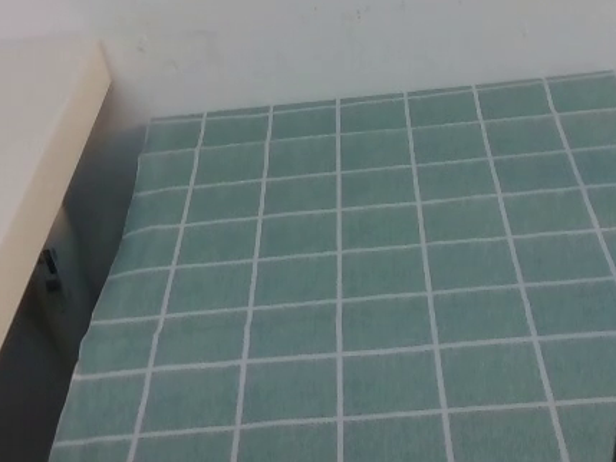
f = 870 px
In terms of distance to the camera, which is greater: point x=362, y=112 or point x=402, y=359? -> point x=362, y=112
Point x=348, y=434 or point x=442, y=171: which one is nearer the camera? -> point x=348, y=434
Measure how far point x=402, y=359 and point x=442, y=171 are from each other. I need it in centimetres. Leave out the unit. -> 15.8
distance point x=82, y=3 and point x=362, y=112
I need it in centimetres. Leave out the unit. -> 19.9
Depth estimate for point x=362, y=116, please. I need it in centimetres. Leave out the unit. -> 60.0
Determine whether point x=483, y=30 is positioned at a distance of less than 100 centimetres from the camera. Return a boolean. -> True
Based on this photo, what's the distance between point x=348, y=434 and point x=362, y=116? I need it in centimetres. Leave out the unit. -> 27.1
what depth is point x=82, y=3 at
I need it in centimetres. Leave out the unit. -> 59.4
